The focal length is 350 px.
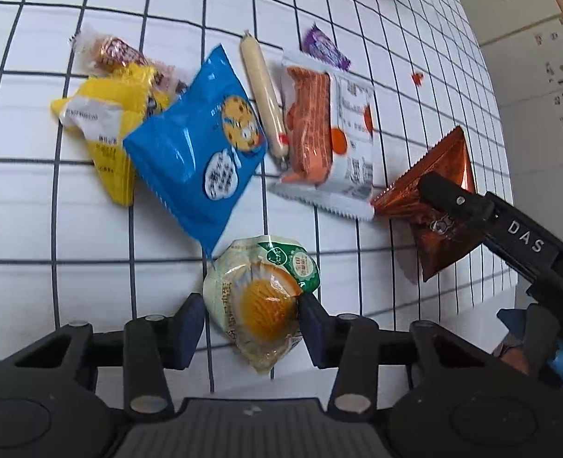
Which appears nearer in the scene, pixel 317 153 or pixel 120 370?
pixel 120 370

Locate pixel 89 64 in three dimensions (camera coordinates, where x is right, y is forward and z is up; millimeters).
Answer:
(-92, 137, 80)

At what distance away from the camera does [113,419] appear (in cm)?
5.2

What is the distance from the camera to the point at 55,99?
133 millimetres

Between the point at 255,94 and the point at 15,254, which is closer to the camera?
the point at 15,254

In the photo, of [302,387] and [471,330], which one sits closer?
[302,387]

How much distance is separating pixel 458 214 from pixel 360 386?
14.9 centimetres

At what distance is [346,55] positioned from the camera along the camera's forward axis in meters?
0.254

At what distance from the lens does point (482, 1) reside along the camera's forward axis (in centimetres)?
153.7

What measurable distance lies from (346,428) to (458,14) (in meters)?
0.635

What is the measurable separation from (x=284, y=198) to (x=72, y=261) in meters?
0.122

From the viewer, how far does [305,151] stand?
18.4cm

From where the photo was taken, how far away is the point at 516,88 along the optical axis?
1.518 m

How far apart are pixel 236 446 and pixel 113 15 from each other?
204 mm

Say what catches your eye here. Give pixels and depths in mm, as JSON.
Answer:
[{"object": "checked tablecloth", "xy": [0, 169], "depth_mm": 117}, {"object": "egg-tart packet", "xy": [260, 304], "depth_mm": 137}]

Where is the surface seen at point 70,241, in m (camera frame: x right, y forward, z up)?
(-0.094, 0.135, -0.006)

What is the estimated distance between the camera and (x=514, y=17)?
1.396 metres

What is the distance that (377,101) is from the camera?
0.269 meters
